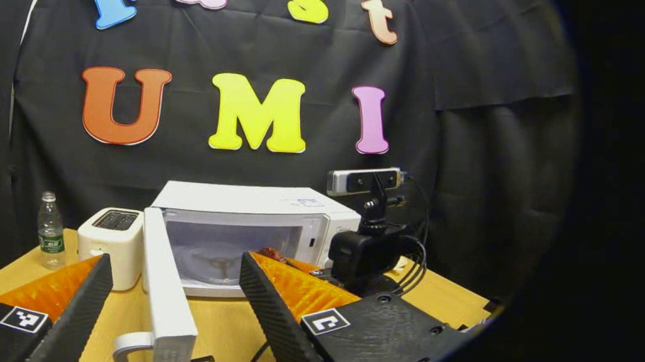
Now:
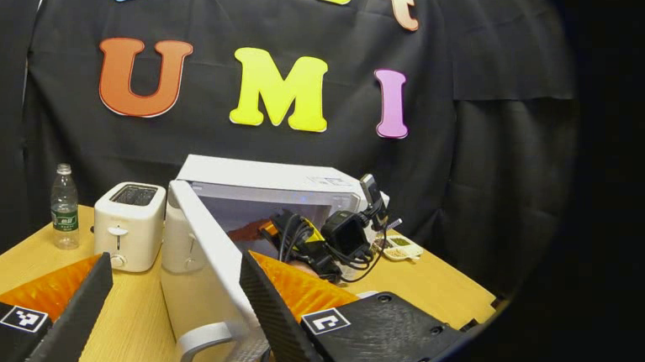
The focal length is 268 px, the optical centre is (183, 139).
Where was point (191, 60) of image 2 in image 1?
[170, 88]
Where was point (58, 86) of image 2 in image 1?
[43, 114]
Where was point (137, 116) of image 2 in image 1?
[119, 144]
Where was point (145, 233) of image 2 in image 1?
[126, 255]
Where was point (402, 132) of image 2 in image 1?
[382, 147]
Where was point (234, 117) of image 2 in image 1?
[213, 142]
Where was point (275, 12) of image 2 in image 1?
[252, 35]
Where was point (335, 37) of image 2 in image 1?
[313, 57]
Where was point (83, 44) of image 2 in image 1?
[67, 74]
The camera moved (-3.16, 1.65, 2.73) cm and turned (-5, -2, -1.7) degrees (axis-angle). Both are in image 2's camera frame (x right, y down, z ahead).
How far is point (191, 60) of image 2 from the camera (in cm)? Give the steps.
In image 1: (170, 88)
Lens distortion: too large to triangulate
Depth by eye ~ 83.8 cm
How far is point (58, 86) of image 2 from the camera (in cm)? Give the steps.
In image 1: (43, 114)
Lens distortion: too large to triangulate
Depth by eye ~ 83.0 cm
